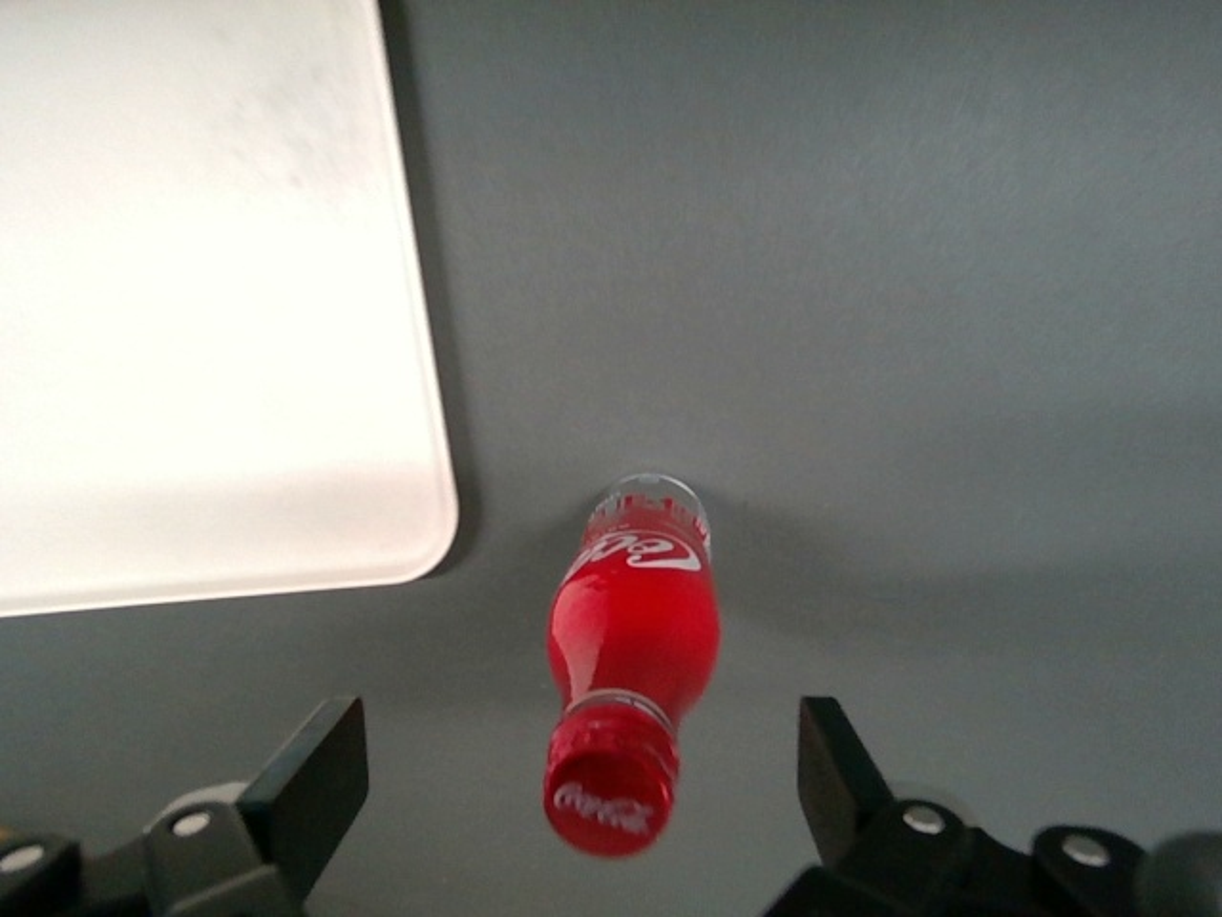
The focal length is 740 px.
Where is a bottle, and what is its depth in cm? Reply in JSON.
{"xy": [634, 631], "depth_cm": 18.3}
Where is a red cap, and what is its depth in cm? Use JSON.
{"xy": [613, 755], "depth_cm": 14.0}
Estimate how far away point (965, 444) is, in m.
0.30
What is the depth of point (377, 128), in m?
0.29
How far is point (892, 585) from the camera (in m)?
0.31
